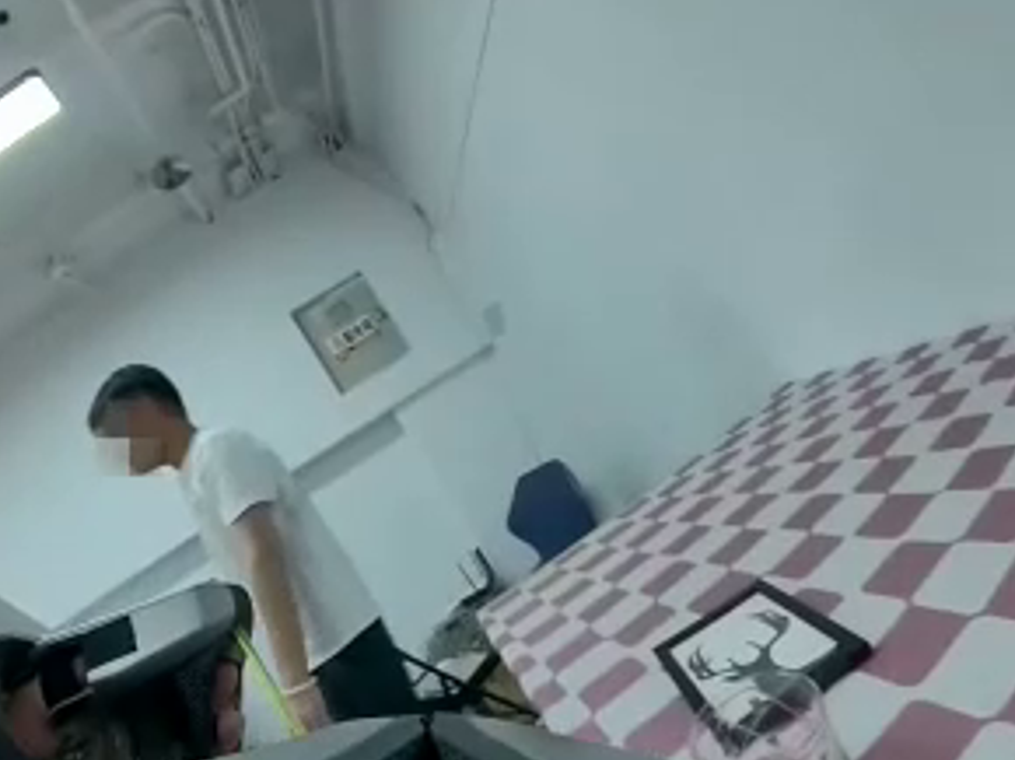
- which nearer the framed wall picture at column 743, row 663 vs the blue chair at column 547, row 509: framed wall picture
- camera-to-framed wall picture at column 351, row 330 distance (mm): 2879
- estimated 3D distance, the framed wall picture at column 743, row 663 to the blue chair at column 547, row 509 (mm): 1834
